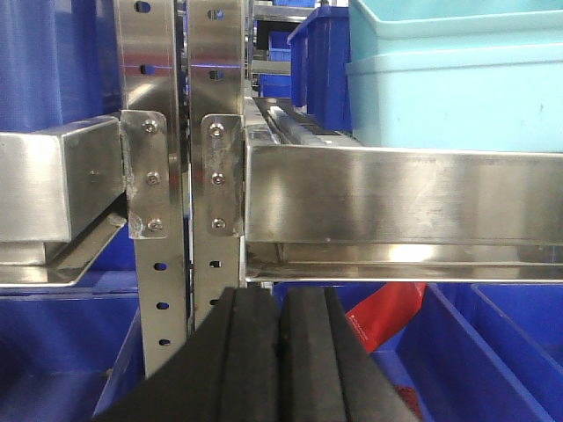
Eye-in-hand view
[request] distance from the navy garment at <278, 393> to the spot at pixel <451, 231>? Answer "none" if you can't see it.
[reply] none
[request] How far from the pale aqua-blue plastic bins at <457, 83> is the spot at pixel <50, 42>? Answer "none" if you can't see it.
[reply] ~0.329 metres
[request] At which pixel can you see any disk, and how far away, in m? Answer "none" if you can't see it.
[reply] none
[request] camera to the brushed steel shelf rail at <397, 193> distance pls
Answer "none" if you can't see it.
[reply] ~0.290 metres
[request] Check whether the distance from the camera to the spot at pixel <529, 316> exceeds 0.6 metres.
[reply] yes
